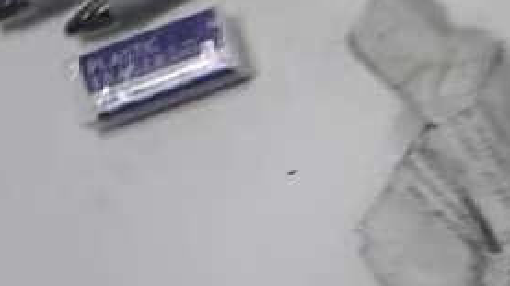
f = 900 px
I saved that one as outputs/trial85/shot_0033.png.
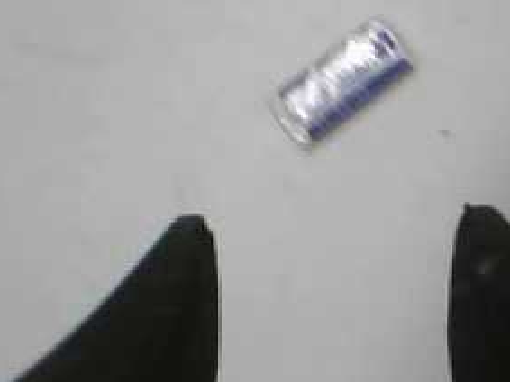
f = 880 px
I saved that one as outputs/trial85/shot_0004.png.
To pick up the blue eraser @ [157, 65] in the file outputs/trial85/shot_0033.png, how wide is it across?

The blue eraser @ [157, 65] in the file outputs/trial85/shot_0033.png is roughly 2.1 centimeters across.

